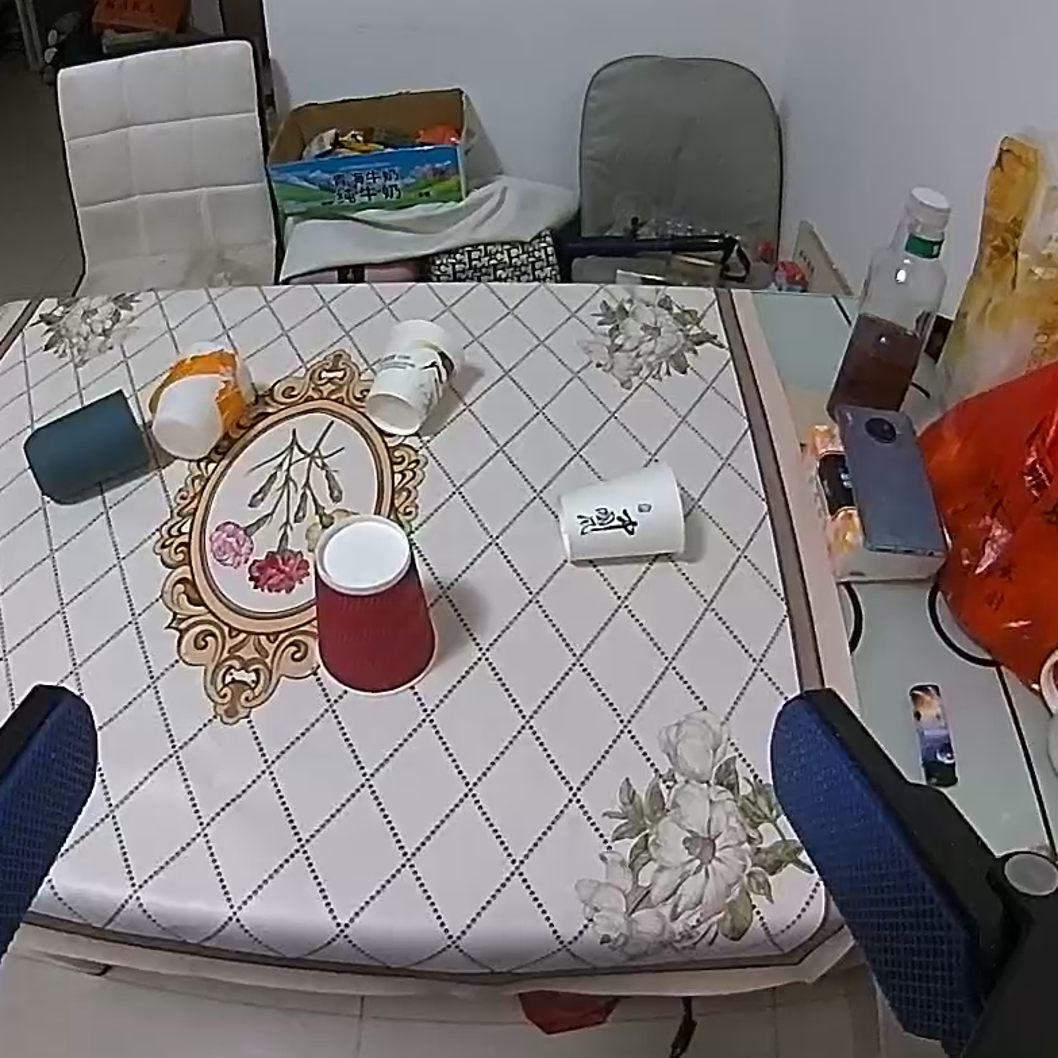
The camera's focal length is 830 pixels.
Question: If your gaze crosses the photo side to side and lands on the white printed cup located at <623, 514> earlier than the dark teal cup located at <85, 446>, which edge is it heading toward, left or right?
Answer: left

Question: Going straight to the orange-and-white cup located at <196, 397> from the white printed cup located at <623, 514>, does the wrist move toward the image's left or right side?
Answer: left

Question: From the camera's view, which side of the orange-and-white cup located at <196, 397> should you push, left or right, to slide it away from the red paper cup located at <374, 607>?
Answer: right

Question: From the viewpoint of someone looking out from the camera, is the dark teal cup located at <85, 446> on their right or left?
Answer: left

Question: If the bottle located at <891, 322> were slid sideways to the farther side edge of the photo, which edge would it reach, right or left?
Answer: left

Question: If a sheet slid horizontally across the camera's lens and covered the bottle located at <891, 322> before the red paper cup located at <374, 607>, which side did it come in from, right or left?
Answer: right

